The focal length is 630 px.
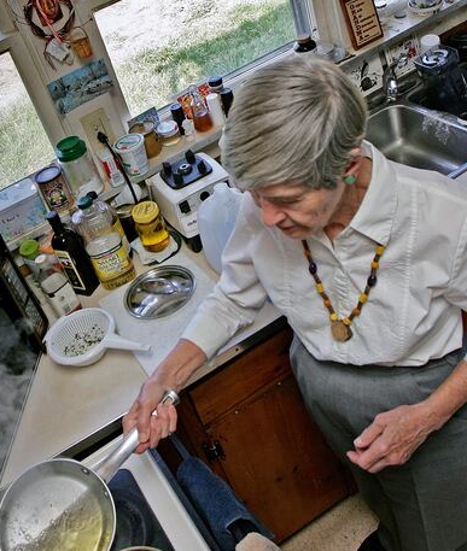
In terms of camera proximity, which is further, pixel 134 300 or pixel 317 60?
pixel 134 300

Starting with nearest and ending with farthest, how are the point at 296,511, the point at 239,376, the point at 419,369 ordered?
the point at 419,369 < the point at 239,376 < the point at 296,511

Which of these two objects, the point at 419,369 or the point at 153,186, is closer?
the point at 419,369

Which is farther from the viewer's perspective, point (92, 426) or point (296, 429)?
point (296, 429)

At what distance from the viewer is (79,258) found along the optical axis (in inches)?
68.7

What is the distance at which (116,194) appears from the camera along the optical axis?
1934 mm

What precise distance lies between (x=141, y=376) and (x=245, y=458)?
39 cm

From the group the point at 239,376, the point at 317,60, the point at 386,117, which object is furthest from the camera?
the point at 386,117

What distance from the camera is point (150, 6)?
6.55 ft

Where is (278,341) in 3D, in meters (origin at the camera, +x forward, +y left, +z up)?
(1.55, -0.11, -0.16)

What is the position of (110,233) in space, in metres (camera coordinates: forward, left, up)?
(1.78, 0.35, 0.12)

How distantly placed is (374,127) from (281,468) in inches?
47.5

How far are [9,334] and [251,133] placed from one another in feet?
2.78

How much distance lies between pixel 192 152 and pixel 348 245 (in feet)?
2.93

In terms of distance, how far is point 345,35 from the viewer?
227cm

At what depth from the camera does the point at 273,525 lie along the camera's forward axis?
1.83m

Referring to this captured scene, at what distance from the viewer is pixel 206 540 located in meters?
1.07

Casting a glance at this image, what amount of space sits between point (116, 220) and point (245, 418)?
70cm

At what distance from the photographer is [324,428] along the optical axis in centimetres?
147

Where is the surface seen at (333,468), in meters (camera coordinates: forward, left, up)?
(1.87, -0.30, -0.58)

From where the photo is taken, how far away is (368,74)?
7.51ft

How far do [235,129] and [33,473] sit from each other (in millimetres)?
717

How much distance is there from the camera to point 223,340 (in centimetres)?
139
